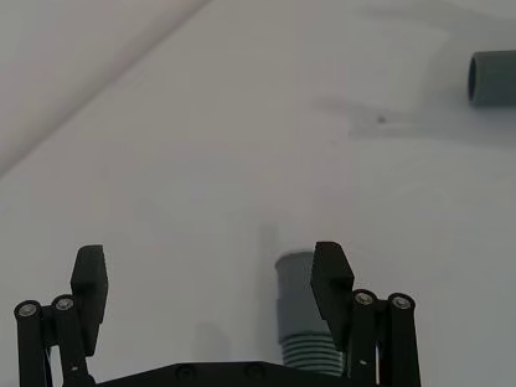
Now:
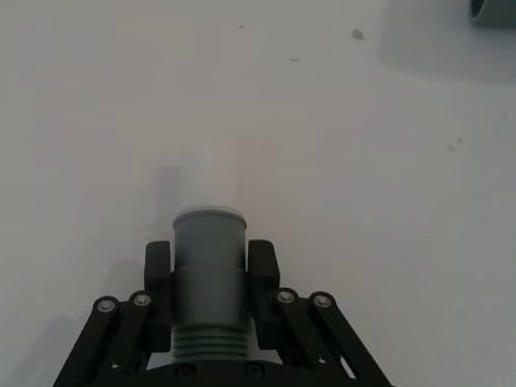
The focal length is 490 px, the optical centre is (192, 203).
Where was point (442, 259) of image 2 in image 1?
[464, 287]
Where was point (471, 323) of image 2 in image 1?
[492, 333]
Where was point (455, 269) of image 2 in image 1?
[476, 294]
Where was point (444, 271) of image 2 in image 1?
[467, 295]
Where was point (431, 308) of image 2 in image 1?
[458, 323]
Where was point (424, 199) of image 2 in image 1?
[447, 242]
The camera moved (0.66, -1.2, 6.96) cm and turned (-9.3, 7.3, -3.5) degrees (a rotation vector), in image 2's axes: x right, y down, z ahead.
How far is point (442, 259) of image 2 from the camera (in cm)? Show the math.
Same point in image 1: (464, 287)
Lens distortion: small
Without the rotation = (464, 287) rotated by (9.3, -7.3, 3.5) degrees = (381, 217)
Shift in x = 381 − 442 = -61 px
Pixels from centre = 381 − 192 = 189 px
Depth = (focal length × move right − pixels from centre × move ahead) ÷ shift = (490 × 0.66 − 189 × 6.96) ÷ (-61) = (323.4 − 1315.44) ÷ (-61) = -992.04 ÷ (-61) = 16.3 cm
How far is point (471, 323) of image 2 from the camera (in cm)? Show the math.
Same point in image 1: (492, 333)
Lens distortion: small
Without the rotation = (492, 333) rotated by (9.3, -7.3, 3.5) degrees = (399, 260)
Shift in x = 399 − 471 = -72 px
Pixels from centre = 399 − 192 = 207 px
Depth = (focal length × move right − pixels from centre × move ahead) ÷ shift = (490 × 0.66 − 207 × 6.96) ÷ (-72) = (323.4 − 1440.72) ÷ (-72) = -1117.32 ÷ (-72) = 15.5 cm
